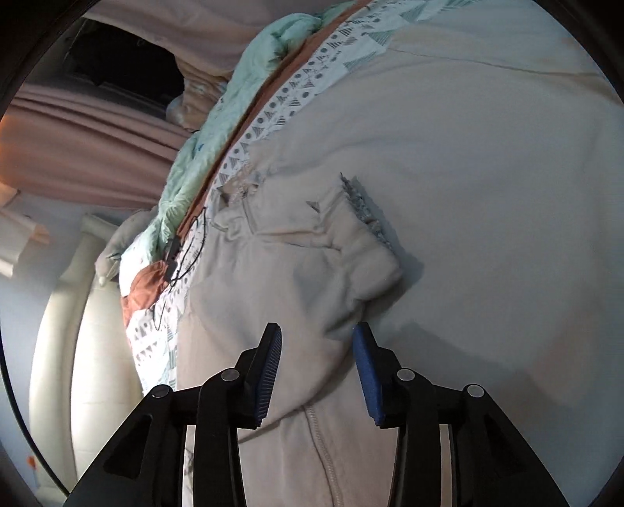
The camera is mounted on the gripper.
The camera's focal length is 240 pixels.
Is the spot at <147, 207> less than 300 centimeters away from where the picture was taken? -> yes
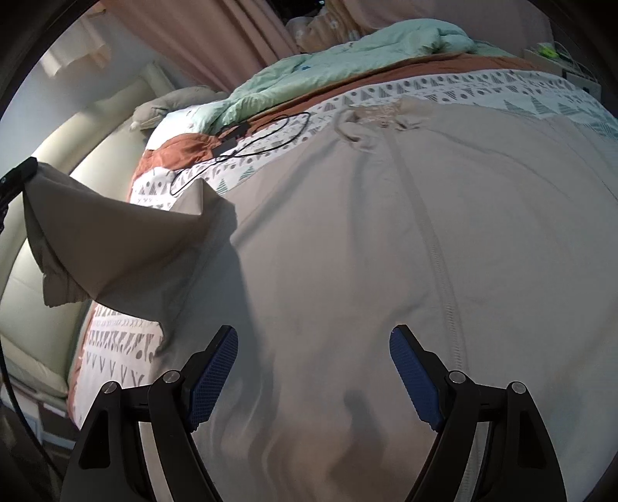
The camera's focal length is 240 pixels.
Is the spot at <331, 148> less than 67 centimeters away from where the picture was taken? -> yes
